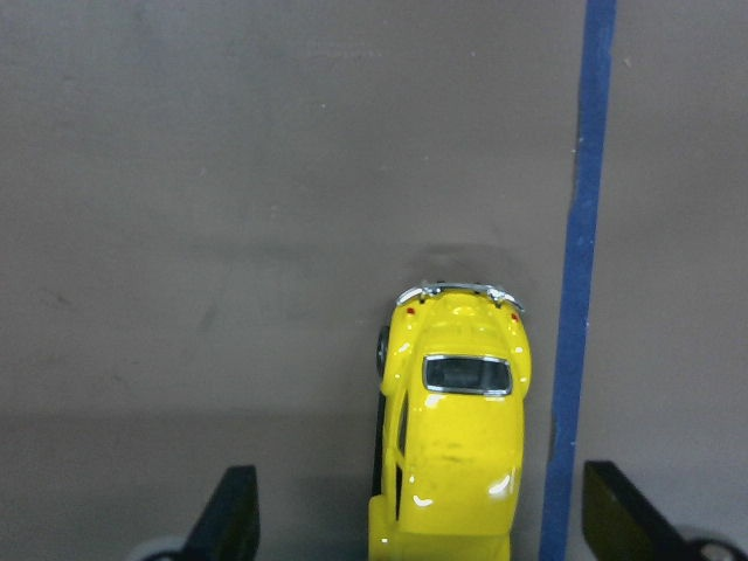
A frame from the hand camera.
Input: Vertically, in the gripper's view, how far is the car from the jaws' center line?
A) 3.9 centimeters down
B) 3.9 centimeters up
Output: B
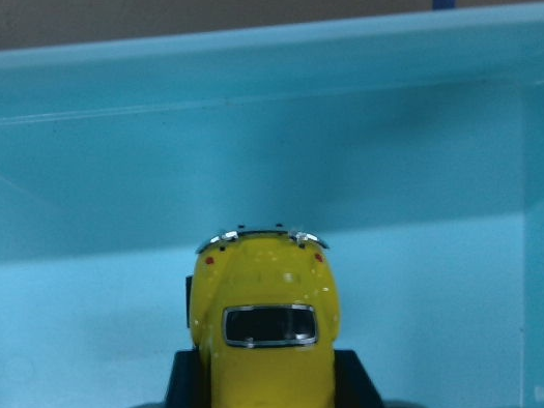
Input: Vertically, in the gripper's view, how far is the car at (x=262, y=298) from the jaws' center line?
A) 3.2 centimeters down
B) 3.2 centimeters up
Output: B
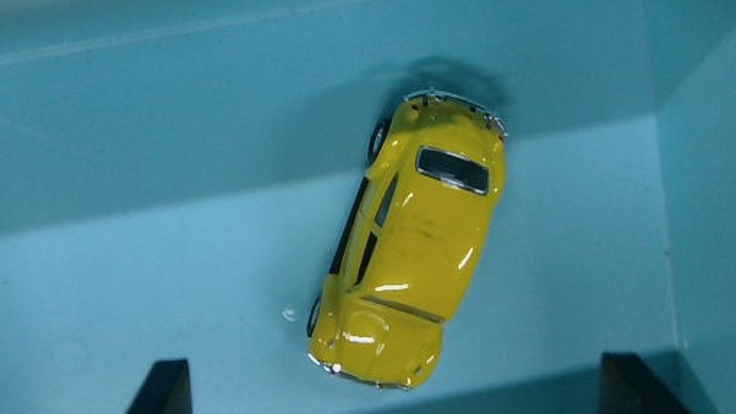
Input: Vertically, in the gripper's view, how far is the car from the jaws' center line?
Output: 1.8 centimeters up.
